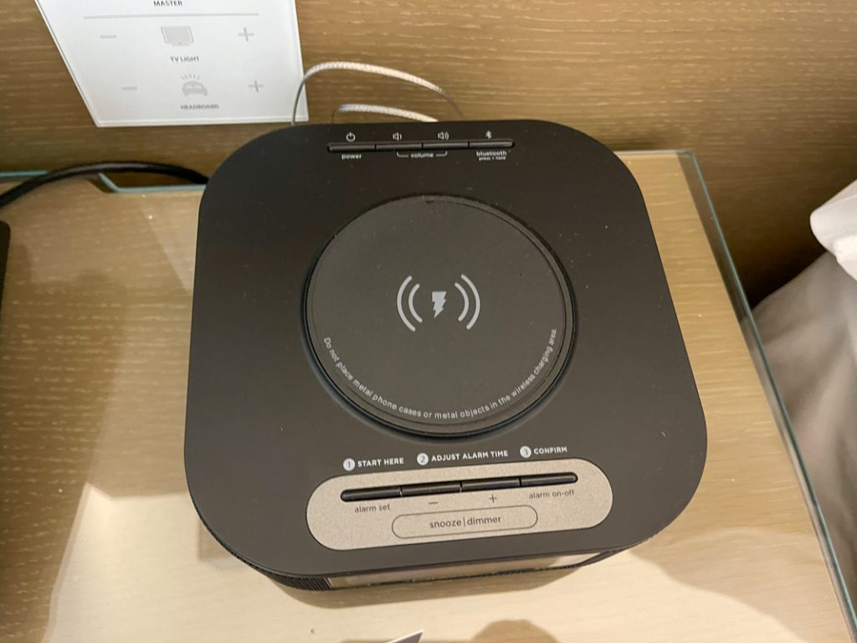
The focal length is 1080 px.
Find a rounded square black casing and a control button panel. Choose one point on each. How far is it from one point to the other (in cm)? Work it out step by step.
Rounded square black casing: pixel (318, 429), depth: about 34.9 cm
Control button panel: pixel (459, 502), depth: about 34.0 cm
Difference in the image plane: about 5.0 cm
Depth difference = 34.9 - 34.0 = 0.9 cm
Straight-line distance = sqrt(difference in the image plane^2 + depth difference^2) = sqrt(5.0^2 + 0.9^2) = 5.1 cm
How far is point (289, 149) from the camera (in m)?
0.39
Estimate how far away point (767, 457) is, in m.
0.41
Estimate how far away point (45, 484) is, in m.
0.39
